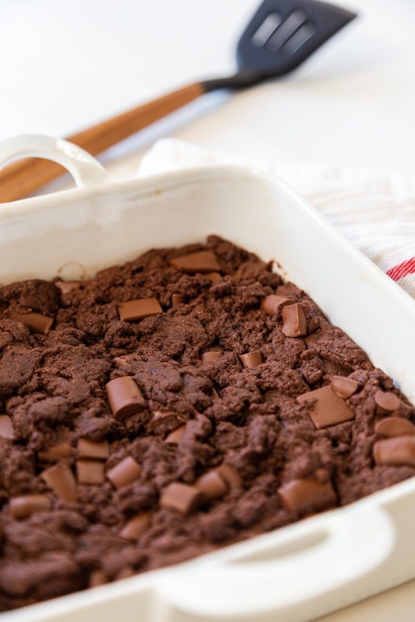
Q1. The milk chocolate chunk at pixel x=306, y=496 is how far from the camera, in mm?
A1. Roughly 360 millimeters.

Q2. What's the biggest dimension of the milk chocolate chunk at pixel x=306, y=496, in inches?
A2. Roughly 0.7 inches.

